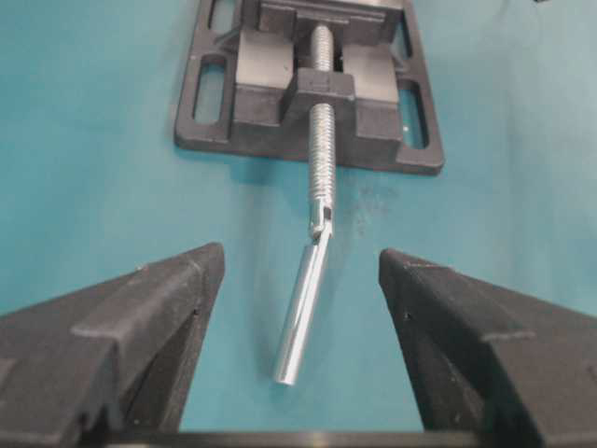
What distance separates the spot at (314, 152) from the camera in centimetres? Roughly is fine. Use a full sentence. As far as I can tell, the spot at (314, 152) is 31 cm from the camera.
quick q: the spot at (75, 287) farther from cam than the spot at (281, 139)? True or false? false
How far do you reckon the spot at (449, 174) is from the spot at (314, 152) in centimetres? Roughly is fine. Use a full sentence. The distance of the spot at (449, 174) from the spot at (314, 152) is about 11 cm.
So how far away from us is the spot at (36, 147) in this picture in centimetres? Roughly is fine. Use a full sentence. The estimated depth of the spot at (36, 147) from the camera is 34 cm.
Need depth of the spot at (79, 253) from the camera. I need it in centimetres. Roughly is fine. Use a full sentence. As far as I can tell, the spot at (79, 253) is 30 cm from the camera.
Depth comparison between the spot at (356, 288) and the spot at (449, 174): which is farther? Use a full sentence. Comparing how far the spot at (356, 288) and the spot at (449, 174) are from the camera, the farther is the spot at (449, 174).
